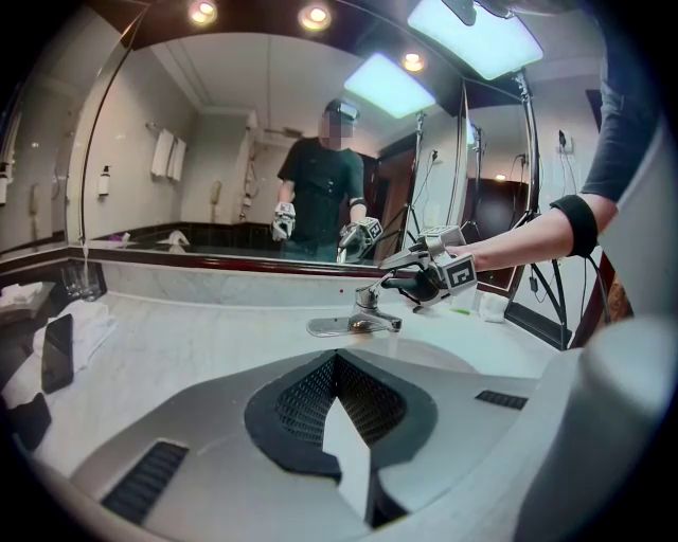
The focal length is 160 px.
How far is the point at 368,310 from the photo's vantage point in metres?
0.358

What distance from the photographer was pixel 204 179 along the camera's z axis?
1.149 meters

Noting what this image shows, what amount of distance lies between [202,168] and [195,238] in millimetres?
686

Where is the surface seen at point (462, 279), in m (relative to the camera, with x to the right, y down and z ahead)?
(0.216, 0.018, 0.225)

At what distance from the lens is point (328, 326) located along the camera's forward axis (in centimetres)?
37.5

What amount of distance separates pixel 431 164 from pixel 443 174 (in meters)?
0.126

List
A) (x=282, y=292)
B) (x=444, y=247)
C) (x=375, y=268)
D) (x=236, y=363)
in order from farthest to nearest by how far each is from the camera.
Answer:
(x=375, y=268) > (x=282, y=292) > (x=444, y=247) > (x=236, y=363)

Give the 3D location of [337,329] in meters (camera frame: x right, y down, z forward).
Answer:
(0.010, 0.145, 0.369)

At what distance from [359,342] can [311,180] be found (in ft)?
3.004

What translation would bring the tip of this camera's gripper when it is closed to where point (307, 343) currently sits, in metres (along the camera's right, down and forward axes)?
(-0.061, 0.102, 0.203)

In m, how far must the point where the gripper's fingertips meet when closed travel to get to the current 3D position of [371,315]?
0.241

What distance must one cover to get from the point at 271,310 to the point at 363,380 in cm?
36.7

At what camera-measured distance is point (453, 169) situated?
746 mm

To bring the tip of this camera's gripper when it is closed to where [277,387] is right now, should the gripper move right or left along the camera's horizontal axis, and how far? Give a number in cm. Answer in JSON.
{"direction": "left", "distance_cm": 3.3}

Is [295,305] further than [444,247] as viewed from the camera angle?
Yes

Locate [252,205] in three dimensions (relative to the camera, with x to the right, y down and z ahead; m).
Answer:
(-0.995, -0.788, 1.777)

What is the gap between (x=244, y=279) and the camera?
36.0cm

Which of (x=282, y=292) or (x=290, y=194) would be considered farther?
(x=290, y=194)

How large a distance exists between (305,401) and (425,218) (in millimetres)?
1158

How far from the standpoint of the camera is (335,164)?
0.882 m

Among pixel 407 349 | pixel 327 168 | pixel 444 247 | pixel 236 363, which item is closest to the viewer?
pixel 236 363

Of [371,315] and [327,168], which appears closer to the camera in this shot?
[371,315]

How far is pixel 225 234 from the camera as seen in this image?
142.5 cm

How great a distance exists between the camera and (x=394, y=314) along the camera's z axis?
0.479 metres

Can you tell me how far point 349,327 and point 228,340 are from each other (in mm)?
272

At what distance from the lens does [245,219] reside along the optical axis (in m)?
1.789

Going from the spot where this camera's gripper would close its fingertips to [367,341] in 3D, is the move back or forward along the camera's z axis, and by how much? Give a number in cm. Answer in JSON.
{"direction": "forward", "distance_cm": 23.9}
